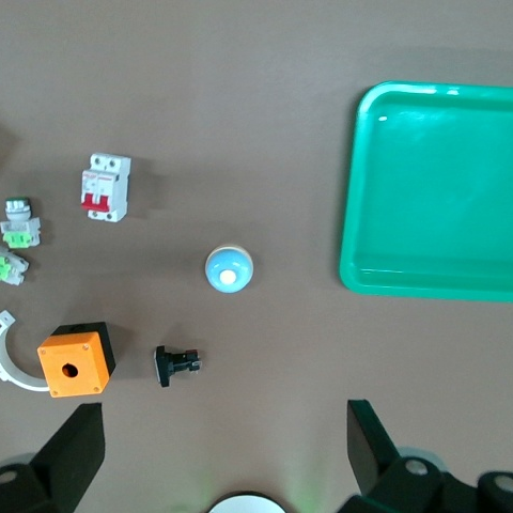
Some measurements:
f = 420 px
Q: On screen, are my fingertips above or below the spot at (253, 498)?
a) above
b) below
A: a
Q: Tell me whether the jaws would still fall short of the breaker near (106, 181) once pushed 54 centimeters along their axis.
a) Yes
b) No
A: b
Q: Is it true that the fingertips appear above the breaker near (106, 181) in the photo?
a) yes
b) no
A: b
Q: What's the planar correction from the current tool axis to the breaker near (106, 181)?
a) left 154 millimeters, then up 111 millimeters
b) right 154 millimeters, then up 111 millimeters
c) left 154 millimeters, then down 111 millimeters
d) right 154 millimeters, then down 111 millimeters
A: a
